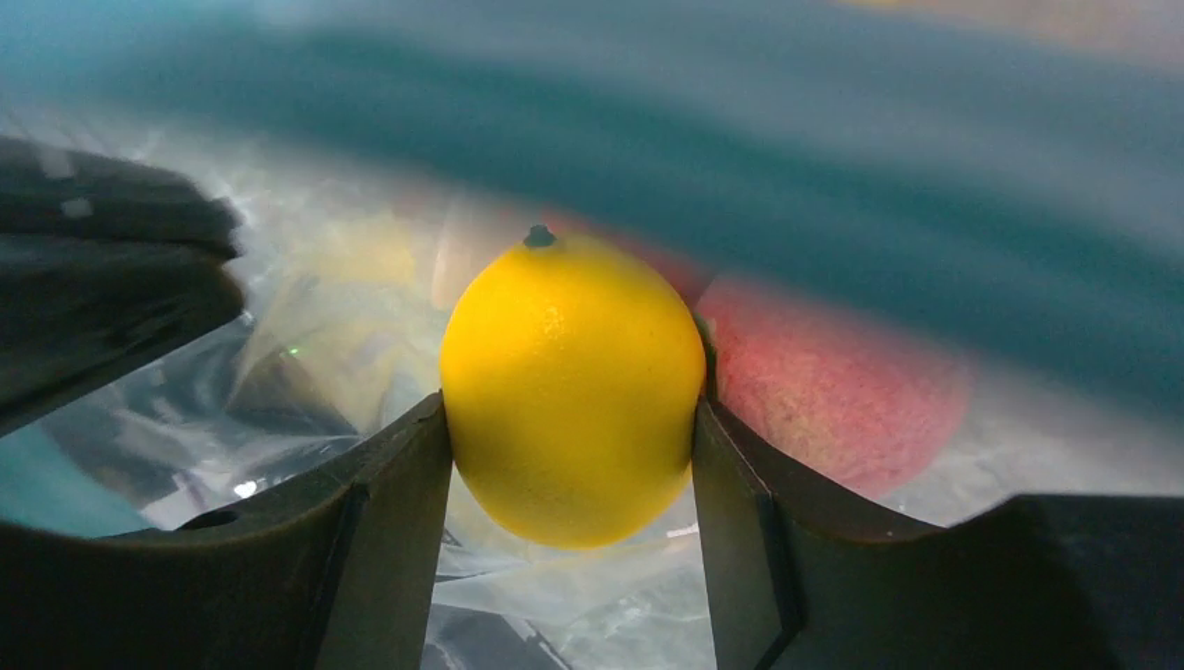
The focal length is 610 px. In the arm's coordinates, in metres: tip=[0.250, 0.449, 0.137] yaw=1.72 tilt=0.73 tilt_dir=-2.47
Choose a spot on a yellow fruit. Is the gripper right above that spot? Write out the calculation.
Yellow fruit: at (573, 363)
Where the gripper would land: (579, 408)
Offset right in the image ≈ 0.009 m
Offset up in the image ≈ 0.018 m
Image right, in the arm's axes = (cos(yaw), sin(yaw)) = (cos(1.72), sin(1.72)) = (-0.149, 0.989)
Image up, in the arm's axes = (-sin(yaw), cos(yaw)) = (-0.989, -0.149)
Move = offset right * image right + offset up * image up = 0.009 * (-0.149, 0.989) + 0.018 * (-0.989, -0.149) = (-0.019, 0.006) m
Target = tip + move = (0.250, 0.449) + (-0.019, 0.006) = (0.231, 0.455) m
Distance to move = sqrt((-0.019)^2 + 0.006^2) = 0.01992 m
Lined up (within 0.02 m)? 0.01992 < 0.02, so yes
